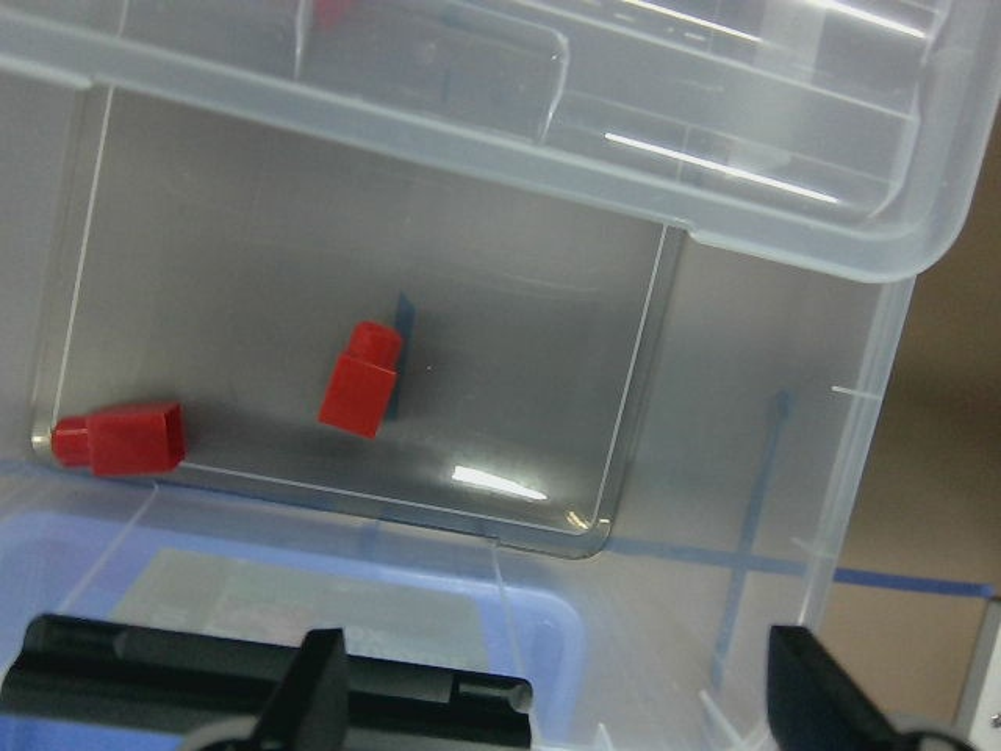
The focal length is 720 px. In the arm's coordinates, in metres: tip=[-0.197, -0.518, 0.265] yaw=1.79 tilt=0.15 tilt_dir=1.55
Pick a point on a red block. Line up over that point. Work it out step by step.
Red block: pixel (363, 379)
Going straight down, the gripper lands at: (459, 417)
Error right in the picture ≈ -0.051 m
Error up in the picture ≈ 0.029 m
Picture right, in the arm's axes = (cos(yaw), sin(yaw)) = (cos(1.79), sin(1.79)) = (-0.217, 0.976)
Picture up, in the arm's axes = (-sin(yaw), cos(yaw)) = (-0.976, -0.217)
Move = error right × picture right + error up × picture up = -0.051 × (-0.217, 0.976) + 0.029 × (-0.976, -0.217) = (-0.017, -0.056) m
New position = tip + move = (-0.197, -0.518) + (-0.017, -0.056) = (-0.214, -0.574) m
Length of the move = √((-0.017)² + (-0.056)²) = 0.059 m
Lined up to begin with (within 0.02 m)? 0.059 ≥ 0.02, so no
